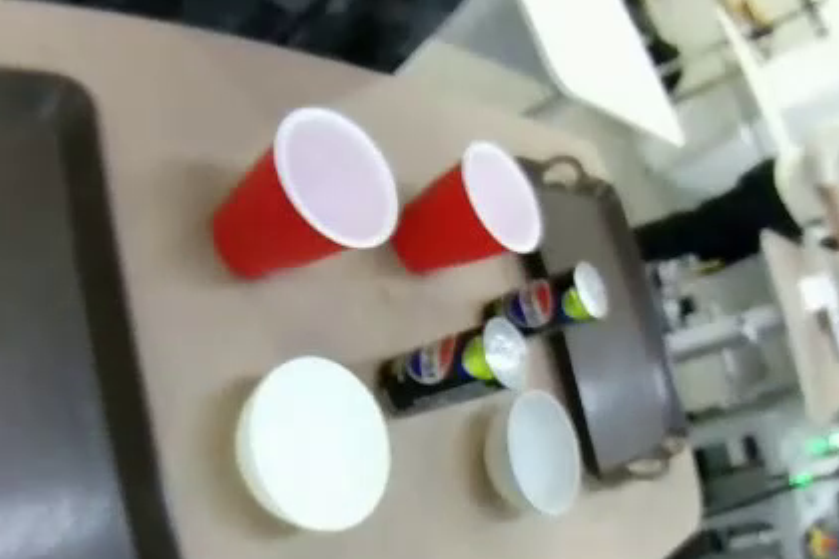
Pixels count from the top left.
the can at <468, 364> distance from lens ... 50.8 cm.
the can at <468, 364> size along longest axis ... 12.1 cm.
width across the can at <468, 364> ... 4.7 cm.
